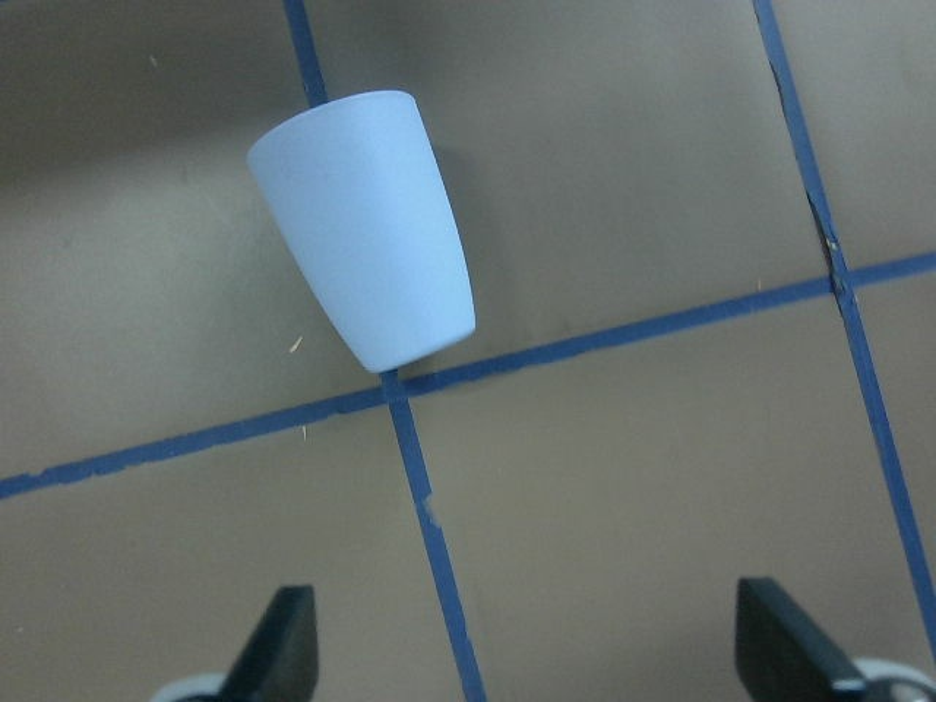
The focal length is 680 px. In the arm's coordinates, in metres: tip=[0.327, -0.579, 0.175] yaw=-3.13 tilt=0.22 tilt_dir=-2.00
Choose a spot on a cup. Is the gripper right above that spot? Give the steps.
Cup: pixel (367, 227)
Spot straight below the gripper: (464, 504)
Gap right in the image ~ -0.043 m
Gap up in the image ~ 0.120 m
Image right, in the arm's axes = (cos(yaw), sin(yaw)) = (cos(-3.13), sin(-3.13)) = (-1.000, -0.012)
Image up, in the arm's axes = (-sin(yaw), cos(yaw)) = (0.012, -1.000)
Move = gap right * image right + gap up * image up = -0.043 * (-1.000, -0.012) + 0.120 * (0.012, -1.000) = (0.044, -0.119) m
New position = tip + move = (0.327, -0.579) + (0.044, -0.119) = (0.371, -0.698) m
Distance to move = sqrt(0.044**2 + (-0.119)**2) = 0.127 m
Lined up (within 0.02 m)? 0.127 >= 0.02, so no
